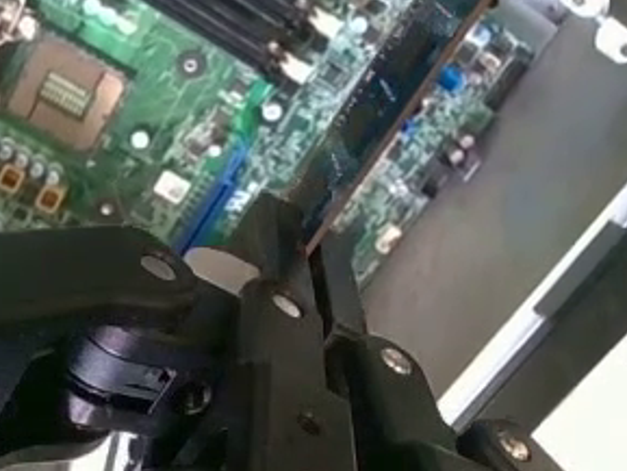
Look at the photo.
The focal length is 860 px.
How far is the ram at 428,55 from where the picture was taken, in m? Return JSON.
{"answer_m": 0.147}
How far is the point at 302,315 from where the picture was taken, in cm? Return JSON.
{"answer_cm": 12.1}
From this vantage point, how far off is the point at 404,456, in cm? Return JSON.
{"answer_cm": 9.7}
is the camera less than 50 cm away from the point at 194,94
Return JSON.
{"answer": true}
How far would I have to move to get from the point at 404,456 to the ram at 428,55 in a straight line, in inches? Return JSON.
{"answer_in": 3.0}
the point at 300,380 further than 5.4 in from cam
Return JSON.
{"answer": false}
